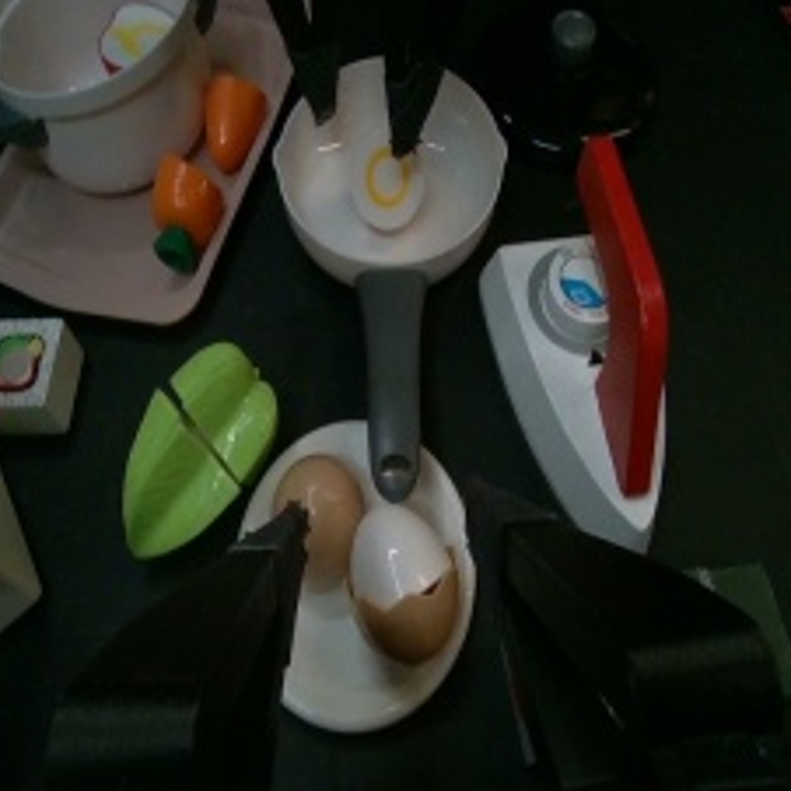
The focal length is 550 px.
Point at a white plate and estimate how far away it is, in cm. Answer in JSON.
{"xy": [320, 673], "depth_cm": 21.7}
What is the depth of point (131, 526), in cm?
22.2
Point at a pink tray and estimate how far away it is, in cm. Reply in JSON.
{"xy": [50, 232], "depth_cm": 32.2}
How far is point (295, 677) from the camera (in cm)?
21.6
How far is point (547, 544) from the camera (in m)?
0.10
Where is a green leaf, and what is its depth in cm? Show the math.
Location: (201, 453)
Opposite edges: (145, 410), (234, 499)
Size in pixels = √((234 - 145)² + (499 - 410)²) = 126 px
Actual size ≈ 5.0 cm
Depth = focal length × actual size / size in pixels = 550 × 5.0 / 126 = 21.8 cm
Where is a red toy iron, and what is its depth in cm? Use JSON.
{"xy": [614, 313], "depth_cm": 21.9}
